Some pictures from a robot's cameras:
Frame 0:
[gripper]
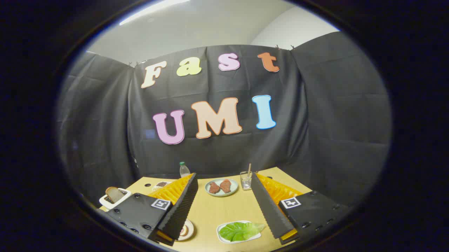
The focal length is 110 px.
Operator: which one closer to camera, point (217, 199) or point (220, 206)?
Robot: Point (220, 206)
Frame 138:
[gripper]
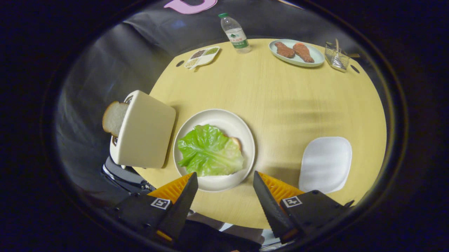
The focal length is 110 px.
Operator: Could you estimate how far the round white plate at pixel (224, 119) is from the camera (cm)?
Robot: Around 27.0 cm
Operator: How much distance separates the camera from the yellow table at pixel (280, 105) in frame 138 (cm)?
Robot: Around 25.0 cm
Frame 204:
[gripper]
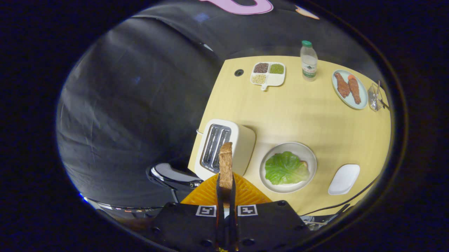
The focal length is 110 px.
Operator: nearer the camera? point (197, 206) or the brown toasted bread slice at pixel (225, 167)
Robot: Point (197, 206)
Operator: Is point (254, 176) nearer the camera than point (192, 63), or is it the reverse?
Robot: Point (254, 176)
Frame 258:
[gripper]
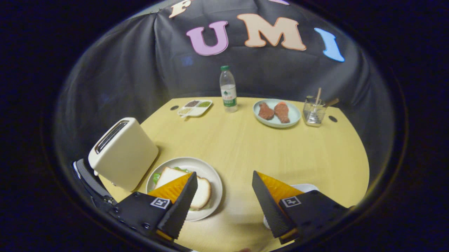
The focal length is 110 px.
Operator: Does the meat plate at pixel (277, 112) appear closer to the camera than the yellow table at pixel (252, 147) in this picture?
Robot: No
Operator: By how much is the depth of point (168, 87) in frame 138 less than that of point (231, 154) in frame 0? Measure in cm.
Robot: 46.9 cm
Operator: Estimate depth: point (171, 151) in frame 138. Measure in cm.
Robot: Around 32.1 cm
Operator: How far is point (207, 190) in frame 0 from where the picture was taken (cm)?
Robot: Around 59.2 cm
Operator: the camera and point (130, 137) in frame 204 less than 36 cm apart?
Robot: No
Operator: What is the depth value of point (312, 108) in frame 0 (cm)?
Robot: Around 82.9 cm
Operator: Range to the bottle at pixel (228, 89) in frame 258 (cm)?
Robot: Around 43.6 cm
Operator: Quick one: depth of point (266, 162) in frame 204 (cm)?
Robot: Around 37.2 cm
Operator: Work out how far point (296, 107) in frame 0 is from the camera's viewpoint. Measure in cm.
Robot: Around 87.9 cm
